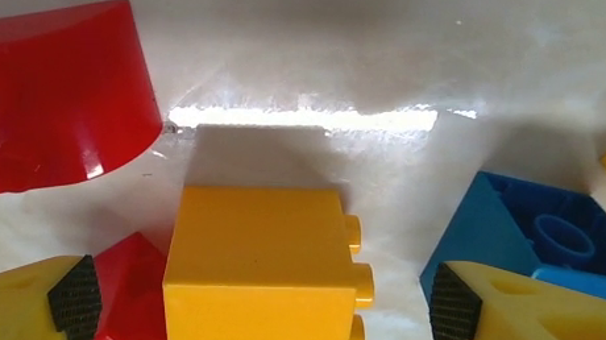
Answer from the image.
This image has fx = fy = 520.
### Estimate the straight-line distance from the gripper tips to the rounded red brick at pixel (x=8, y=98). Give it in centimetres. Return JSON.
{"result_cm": 5.8}

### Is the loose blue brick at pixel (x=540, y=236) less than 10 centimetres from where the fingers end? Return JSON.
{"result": true}

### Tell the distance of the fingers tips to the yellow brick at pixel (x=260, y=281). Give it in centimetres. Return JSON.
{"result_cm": 0.8}

